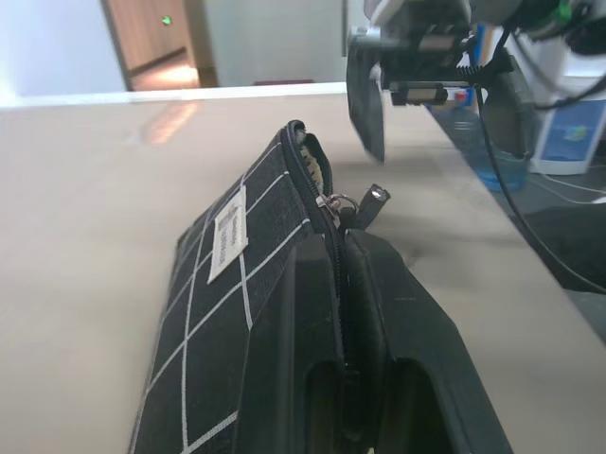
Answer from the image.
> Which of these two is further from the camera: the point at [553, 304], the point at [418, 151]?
point at [418, 151]
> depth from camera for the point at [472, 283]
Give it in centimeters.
23.0
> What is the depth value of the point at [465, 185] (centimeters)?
33.5
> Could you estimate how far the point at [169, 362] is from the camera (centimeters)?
15.4
